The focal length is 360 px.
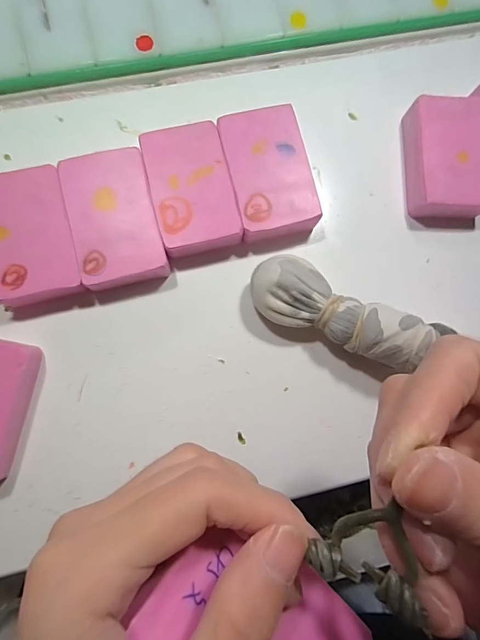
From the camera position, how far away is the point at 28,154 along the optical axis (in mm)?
209

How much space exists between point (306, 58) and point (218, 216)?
5.14 inches

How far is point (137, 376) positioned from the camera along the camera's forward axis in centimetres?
19.7

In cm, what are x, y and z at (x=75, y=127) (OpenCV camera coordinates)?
(-9.8, -11.5, 21.4)

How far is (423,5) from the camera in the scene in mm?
229

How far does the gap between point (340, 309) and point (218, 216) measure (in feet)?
0.266

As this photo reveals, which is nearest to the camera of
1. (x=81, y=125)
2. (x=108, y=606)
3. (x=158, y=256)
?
(x=108, y=606)

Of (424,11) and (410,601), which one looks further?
(424,11)

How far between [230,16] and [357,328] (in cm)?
20.3

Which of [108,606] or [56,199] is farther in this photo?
[56,199]

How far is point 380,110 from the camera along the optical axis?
9.00 inches

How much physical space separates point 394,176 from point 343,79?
7.2 cm

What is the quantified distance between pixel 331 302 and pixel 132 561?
0.458ft

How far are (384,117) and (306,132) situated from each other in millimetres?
53

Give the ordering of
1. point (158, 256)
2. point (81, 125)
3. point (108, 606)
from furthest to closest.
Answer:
1. point (81, 125)
2. point (158, 256)
3. point (108, 606)

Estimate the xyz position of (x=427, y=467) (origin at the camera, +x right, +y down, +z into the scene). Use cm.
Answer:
(4.2, 3.3, 8.0)

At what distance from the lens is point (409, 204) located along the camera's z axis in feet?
0.722

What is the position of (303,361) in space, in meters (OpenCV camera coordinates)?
(0.036, 0.024, 0.205)

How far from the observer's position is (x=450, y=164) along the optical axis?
0.203 meters

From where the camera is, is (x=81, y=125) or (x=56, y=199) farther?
(x=81, y=125)

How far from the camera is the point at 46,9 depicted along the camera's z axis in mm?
212

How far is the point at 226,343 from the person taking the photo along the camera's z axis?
20.5cm

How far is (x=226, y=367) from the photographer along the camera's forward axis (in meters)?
0.203
